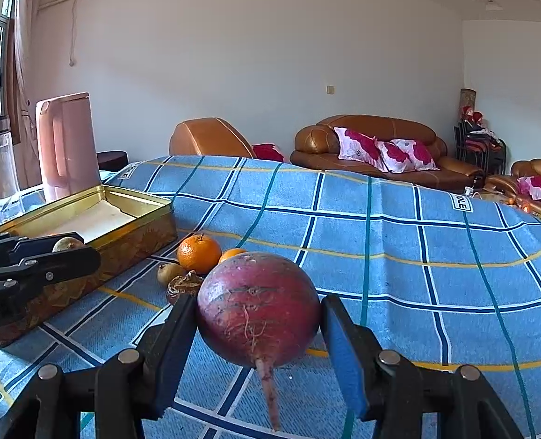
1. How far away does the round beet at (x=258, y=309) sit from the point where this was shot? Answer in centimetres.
9.7 cm.
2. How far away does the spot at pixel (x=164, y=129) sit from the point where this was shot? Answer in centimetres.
237.7 cm.
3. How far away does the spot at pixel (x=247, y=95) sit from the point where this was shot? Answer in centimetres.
250.9 cm.
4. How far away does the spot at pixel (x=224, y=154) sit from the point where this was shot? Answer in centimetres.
135.3 cm.
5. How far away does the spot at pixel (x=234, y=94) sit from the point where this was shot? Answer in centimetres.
246.9 cm.
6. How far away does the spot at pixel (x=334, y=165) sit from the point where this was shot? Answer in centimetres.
222.2 cm.
